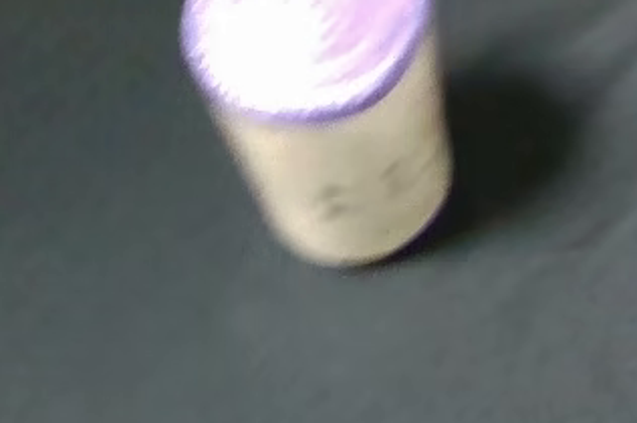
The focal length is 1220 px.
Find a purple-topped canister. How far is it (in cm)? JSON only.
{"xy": [327, 77], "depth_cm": 31.9}
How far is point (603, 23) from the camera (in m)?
0.437
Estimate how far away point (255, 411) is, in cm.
41.6
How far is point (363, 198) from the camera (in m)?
0.371
